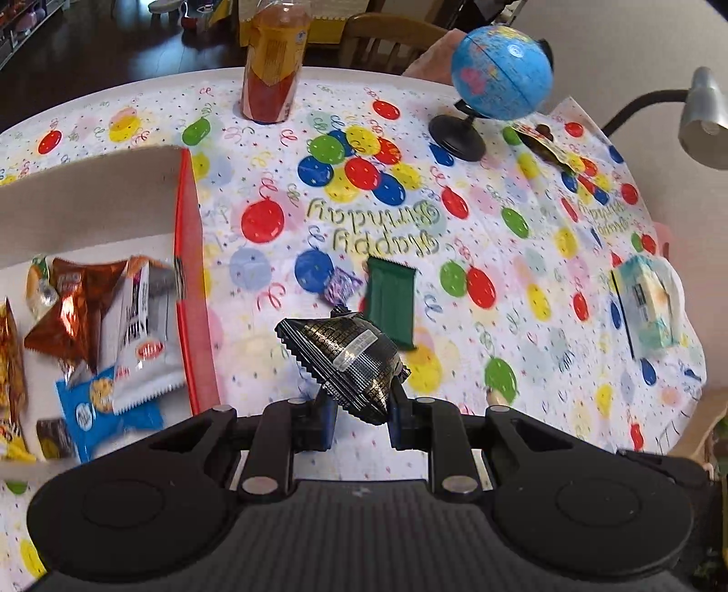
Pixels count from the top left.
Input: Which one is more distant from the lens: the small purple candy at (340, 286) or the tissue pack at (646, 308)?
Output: The tissue pack, by depth.
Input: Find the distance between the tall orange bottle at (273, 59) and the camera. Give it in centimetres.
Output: I'd estimate 29.0 centimetres.
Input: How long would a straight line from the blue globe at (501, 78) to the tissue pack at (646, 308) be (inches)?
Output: 15.9 inches or so.
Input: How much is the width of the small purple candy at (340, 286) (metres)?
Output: 0.026 metres or so.
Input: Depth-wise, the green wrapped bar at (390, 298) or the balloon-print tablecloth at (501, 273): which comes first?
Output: the green wrapped bar
